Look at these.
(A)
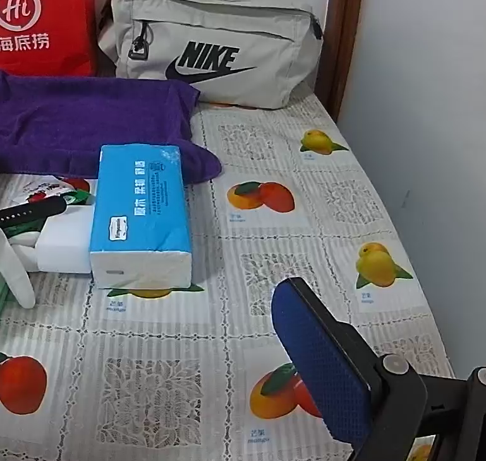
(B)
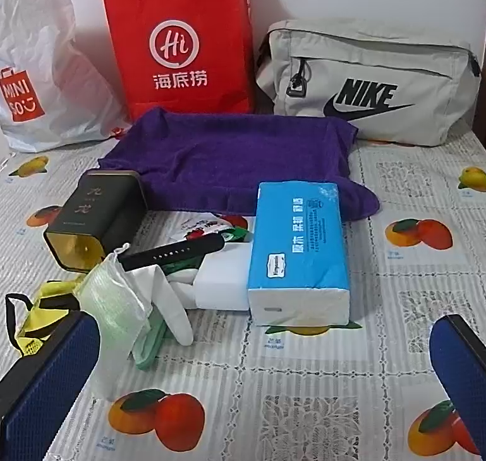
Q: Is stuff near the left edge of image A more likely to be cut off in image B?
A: No
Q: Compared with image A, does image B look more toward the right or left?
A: Left
